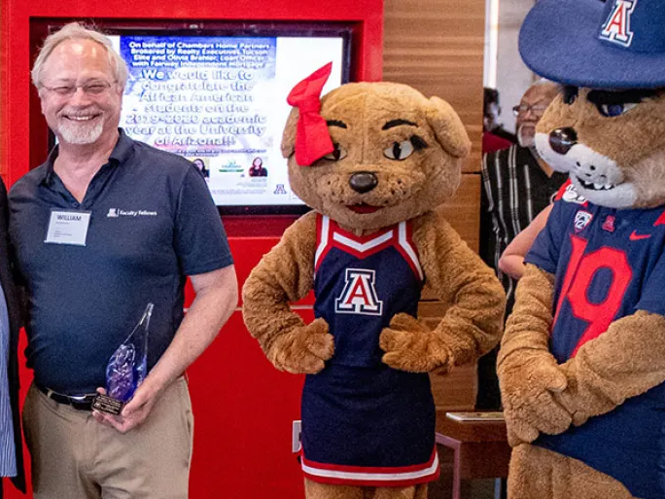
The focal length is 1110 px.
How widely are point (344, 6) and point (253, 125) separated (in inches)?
22.2

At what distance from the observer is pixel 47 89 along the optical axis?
9.69ft

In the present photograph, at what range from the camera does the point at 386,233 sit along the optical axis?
316cm

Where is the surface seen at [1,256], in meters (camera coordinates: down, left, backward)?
(0.02, 0.84, -2.76)

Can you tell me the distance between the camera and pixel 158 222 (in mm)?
2870

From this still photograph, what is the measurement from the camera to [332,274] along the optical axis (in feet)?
10.3

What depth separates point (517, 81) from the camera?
5.03 m

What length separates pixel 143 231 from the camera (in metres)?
2.85

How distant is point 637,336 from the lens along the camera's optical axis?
2.50 m

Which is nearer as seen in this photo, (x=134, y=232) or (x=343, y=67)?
(x=134, y=232)

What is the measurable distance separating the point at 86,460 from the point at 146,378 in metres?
0.27

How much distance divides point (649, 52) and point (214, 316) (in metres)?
1.28

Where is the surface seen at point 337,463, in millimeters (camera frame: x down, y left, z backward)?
(604, -15, -3123)

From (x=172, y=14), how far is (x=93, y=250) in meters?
1.51

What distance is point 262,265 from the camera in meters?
3.28

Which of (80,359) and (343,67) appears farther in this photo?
(343,67)

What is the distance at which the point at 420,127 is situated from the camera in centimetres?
315

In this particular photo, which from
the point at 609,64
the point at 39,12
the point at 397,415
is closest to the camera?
the point at 609,64

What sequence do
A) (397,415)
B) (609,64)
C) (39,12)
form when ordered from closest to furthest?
(609,64) → (397,415) → (39,12)

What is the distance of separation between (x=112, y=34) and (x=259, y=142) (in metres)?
0.68

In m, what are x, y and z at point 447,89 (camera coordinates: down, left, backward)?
(-0.66, -0.48, -4.60)

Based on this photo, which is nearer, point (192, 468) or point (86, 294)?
point (86, 294)

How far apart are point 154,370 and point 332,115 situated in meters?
0.91
